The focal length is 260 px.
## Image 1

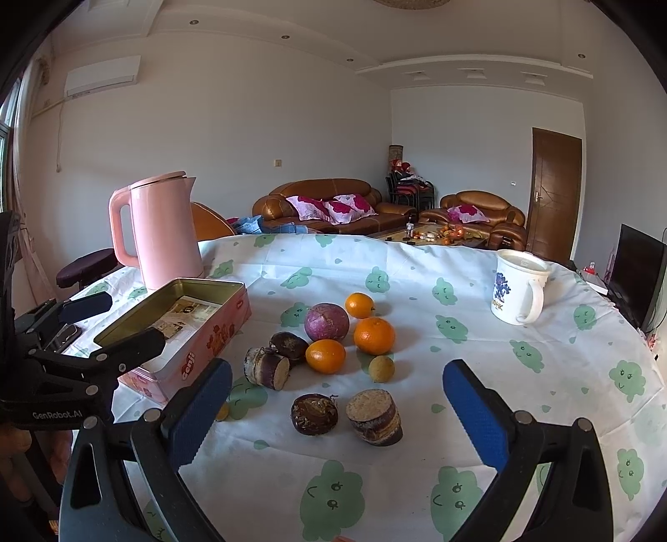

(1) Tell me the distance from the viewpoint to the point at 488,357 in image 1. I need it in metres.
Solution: 0.265 metres
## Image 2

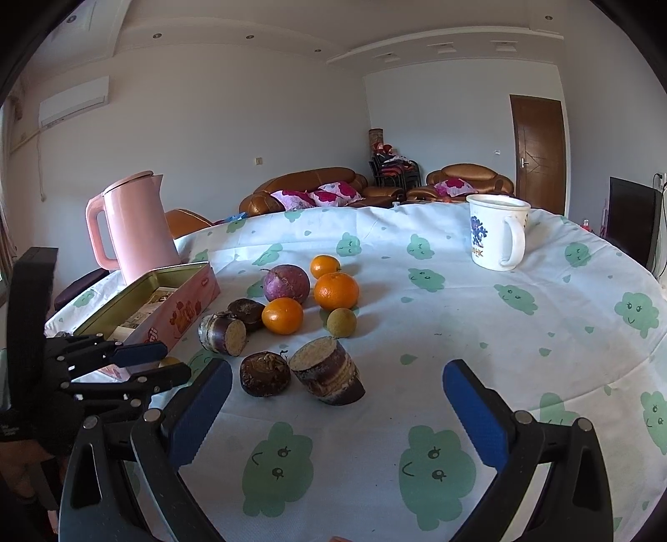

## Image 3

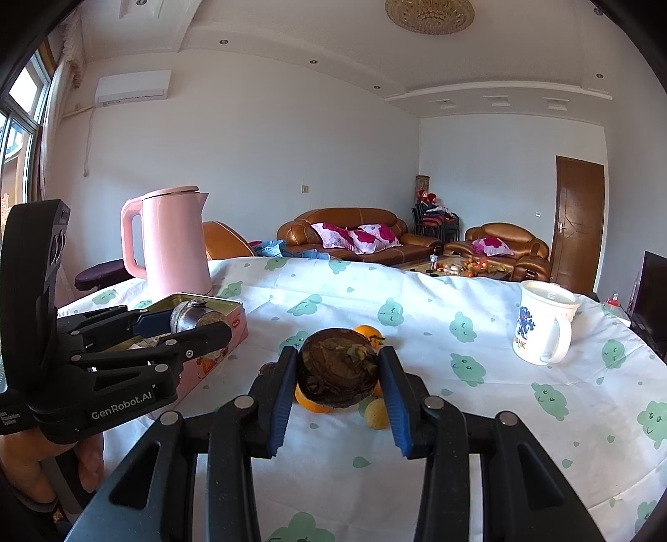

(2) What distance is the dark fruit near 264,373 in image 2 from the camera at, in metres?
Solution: 0.173 metres
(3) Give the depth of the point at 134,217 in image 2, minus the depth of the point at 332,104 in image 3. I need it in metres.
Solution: -2.486 metres
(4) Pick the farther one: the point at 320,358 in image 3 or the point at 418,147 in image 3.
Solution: the point at 418,147 in image 3
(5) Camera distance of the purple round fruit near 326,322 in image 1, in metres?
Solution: 0.277 metres
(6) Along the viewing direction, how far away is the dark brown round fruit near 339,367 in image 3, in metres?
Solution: 0.107 metres
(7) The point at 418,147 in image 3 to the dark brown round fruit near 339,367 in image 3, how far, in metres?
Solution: 5.114 metres
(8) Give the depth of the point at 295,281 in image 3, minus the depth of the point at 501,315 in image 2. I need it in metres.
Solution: 0.265 metres
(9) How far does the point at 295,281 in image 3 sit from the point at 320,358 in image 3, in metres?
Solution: 0.386 metres
